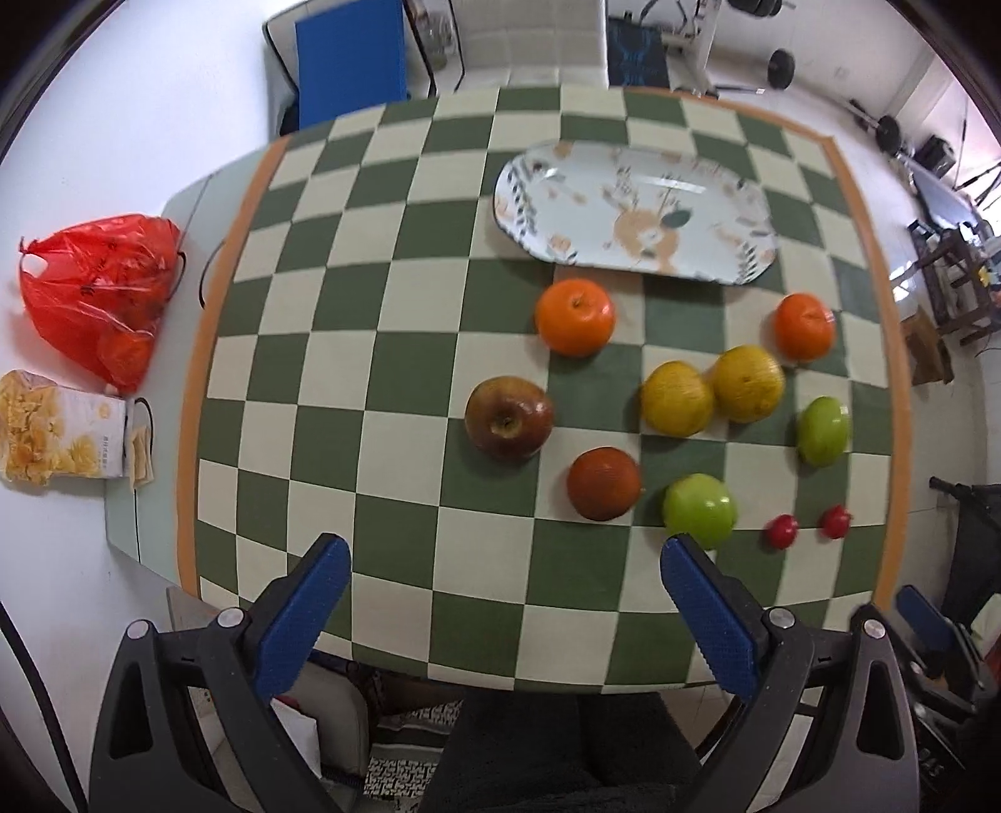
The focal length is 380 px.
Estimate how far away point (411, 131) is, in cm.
34.9
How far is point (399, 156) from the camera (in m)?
0.345
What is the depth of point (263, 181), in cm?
37.6
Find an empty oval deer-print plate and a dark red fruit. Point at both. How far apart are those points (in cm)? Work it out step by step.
Empty oval deer-print plate: at (635, 213), depth ≈ 29.4 cm
Dark red fruit: at (604, 483), depth ≈ 24.5 cm
Gap across the image ≈ 23.6 cm
Depth gap = 29.4 − 24.5 = 4.9 cm
Straight-line distance = √(gap across the image² + depth gap²) = √(23.6² + 4.9²) = 24.1 cm
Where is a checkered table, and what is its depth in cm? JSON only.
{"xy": [376, 351], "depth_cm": 31.9}
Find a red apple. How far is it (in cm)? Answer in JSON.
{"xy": [508, 418], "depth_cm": 25.4}
